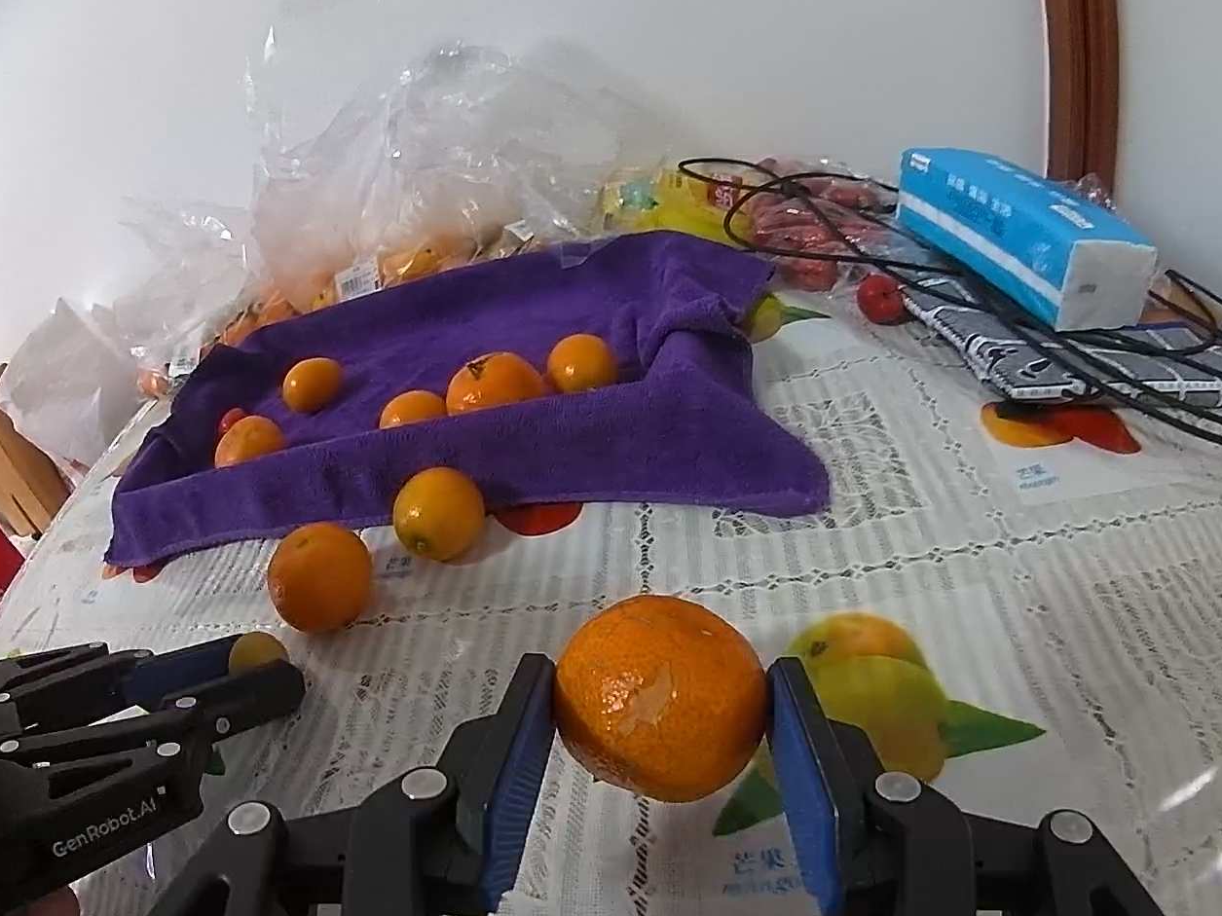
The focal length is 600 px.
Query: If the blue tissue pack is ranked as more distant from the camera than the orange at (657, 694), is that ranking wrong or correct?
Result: Correct.
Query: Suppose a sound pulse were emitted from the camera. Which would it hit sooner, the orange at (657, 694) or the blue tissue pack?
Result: The orange.
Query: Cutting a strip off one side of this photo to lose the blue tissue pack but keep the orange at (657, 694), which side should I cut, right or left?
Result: Right.
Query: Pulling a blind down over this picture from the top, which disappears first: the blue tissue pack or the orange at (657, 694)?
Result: The blue tissue pack.
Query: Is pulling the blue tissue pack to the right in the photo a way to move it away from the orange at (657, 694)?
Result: Yes.
